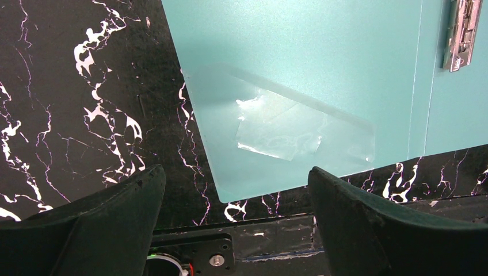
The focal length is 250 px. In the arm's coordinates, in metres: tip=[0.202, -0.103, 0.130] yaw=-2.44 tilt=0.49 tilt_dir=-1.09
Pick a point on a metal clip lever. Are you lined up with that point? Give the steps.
Metal clip lever: pixel (465, 41)
Going straight down, the gripper lands at: (224, 114)
Error right in the image ≈ 0.236 m
Error up in the image ≈ 0.070 m
Image right, in the arm's axes = (cos(yaw), sin(yaw)) = (cos(-2.44), sin(-2.44)) = (-0.764, -0.645)
Image up, in the arm's axes = (-sin(yaw), cos(yaw)) = (0.645, -0.764)
Move = error right × image right + error up × image up = 0.236 × (-0.764, -0.645) + 0.070 × (0.645, -0.764) = (-0.135, -0.206) m
Goal = tip + move = (0.202, -0.103) + (-0.135, -0.206) = (0.067, -0.309) m
Length of the move = √((-0.135)² + (-0.206)²) = 0.246 m
Lined up (within 0.02 m)? 0.246 ≥ 0.02, so no
